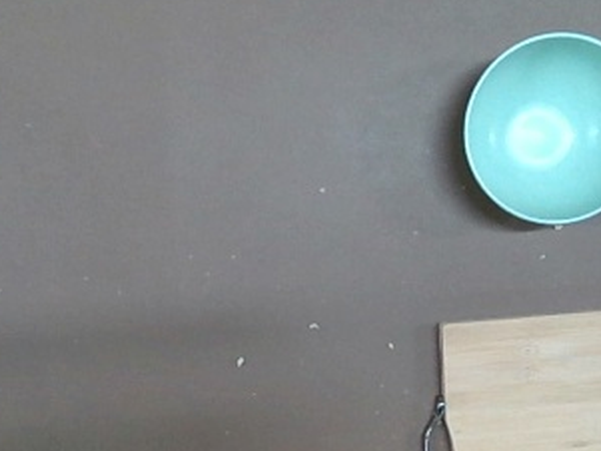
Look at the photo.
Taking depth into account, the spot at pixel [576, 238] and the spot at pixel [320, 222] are 8.0 in apart.
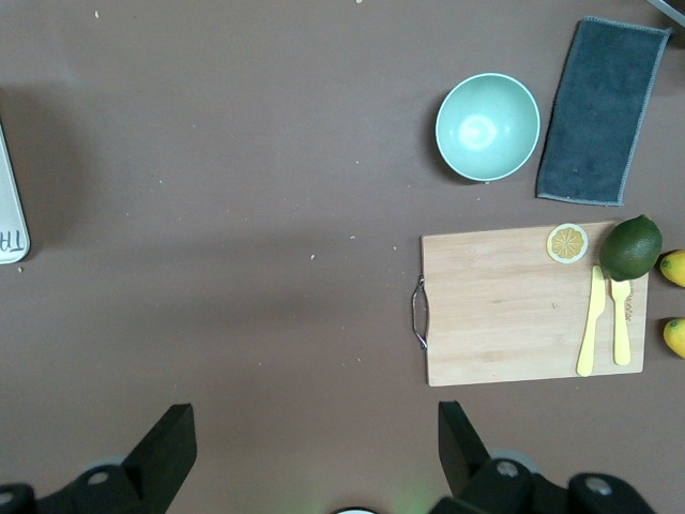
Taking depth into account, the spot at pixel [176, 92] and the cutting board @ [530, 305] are 23.5 in apart.
